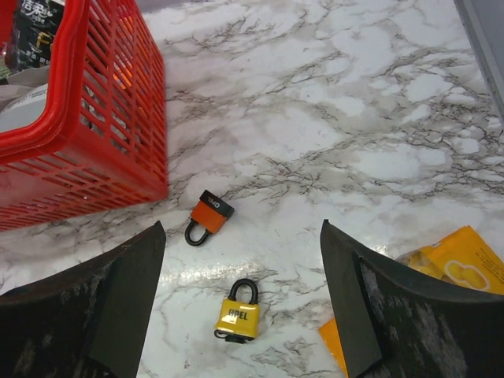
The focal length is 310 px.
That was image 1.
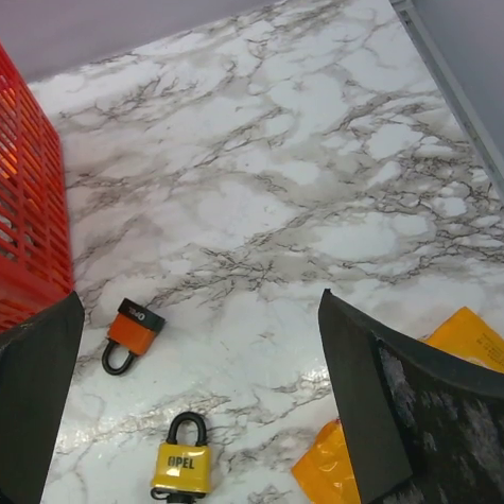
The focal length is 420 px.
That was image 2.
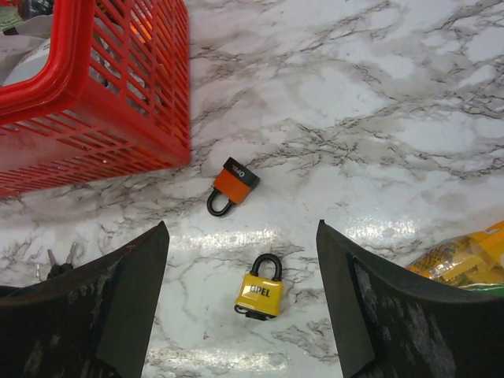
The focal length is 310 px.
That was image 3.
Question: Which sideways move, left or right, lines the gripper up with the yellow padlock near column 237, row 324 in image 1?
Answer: left

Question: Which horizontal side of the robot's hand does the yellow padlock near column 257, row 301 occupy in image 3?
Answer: right

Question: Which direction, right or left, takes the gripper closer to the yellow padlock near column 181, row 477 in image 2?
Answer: left

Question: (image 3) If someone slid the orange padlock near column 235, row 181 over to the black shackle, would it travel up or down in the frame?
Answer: down

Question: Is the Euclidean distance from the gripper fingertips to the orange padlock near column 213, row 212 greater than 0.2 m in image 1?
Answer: yes

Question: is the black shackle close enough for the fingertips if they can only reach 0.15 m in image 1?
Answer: no

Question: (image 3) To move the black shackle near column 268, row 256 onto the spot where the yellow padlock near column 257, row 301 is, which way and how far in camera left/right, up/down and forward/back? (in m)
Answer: left 0.013 m, then down 0.043 m, then back 0.024 m

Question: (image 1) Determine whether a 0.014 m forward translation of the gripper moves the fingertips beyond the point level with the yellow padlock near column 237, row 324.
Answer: no

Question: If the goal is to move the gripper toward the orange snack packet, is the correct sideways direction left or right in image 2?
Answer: right

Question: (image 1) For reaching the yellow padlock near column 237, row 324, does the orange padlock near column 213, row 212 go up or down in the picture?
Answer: down

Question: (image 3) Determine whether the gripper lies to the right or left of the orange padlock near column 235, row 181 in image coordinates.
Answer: right

